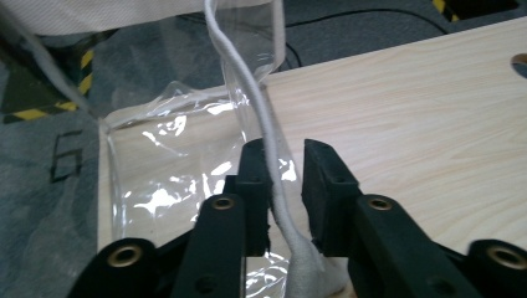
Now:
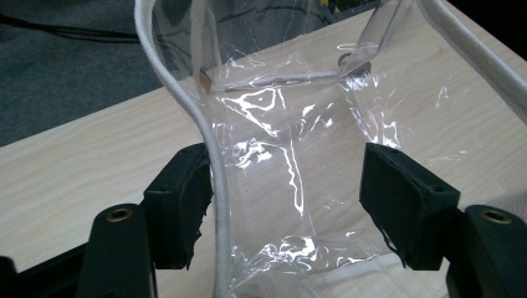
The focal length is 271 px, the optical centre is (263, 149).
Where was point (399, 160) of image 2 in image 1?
on the gripper
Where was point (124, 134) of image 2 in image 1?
[288, 99]
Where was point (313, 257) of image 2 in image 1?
hidden
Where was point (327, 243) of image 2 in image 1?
hidden
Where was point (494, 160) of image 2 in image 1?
out of view
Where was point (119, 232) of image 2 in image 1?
on the gripper
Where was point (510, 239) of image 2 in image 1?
on the gripper
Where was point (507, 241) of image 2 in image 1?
on the gripper
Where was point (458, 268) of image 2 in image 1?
on the gripper
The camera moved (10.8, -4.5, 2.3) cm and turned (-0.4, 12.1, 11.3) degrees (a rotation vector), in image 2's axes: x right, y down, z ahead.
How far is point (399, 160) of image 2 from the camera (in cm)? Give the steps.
Same point in image 1: it moves with the camera, so can't triangulate
Estimated depth ≈ 8.5 cm
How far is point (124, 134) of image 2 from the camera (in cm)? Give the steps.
Same point in image 1: (288, 99)
Lens distortion: small
With the camera's turn undone = (288, 99) rotated by (0.4, -12.1, -11.3) degrees = (220, 98)
Shift in x = 220 − 124 = 96 px
Pixels from centre = 220 − 263 = -43 px
Depth = (focal length × move right − pixels from centre × move ahead) ÷ shift = (271 × 10.8 − (-43) × 2.3) ÷ 96 = (2926.8 − (-98.9)) ÷ 96 = 3025.7 ÷ 96 = 31.5 cm
